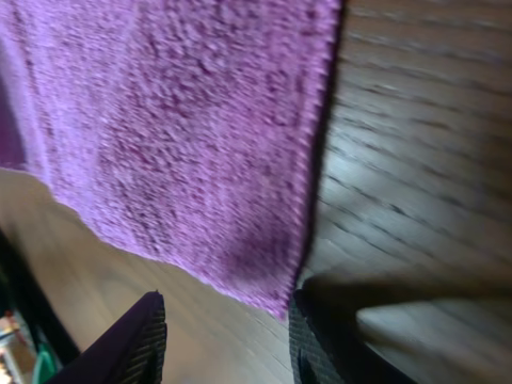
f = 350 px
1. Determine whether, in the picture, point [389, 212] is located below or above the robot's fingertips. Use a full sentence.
In the picture, point [389, 212] is above the robot's fingertips.
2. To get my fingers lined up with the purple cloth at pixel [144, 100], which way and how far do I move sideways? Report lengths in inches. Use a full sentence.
Laterally, the purple cloth at pixel [144, 100] lies away from the gripper tips by 1.0 inches left.
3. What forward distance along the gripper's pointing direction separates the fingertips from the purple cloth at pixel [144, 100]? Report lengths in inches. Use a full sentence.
Measured along the approach axis, the fingertips are short of the purple cloth at pixel [144, 100] by 1.6 inches.
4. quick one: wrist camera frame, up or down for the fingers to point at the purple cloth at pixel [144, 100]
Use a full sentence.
Judging by the wrist camera, the tool tip reaches alignment with the purple cloth at pixel [144, 100] by moving up.
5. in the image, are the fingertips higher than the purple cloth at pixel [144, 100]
No.
